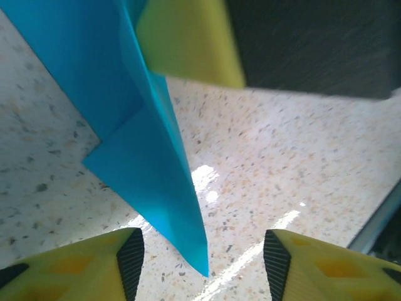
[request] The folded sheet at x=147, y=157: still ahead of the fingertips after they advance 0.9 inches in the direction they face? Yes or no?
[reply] yes
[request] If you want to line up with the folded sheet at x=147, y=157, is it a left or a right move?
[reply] left
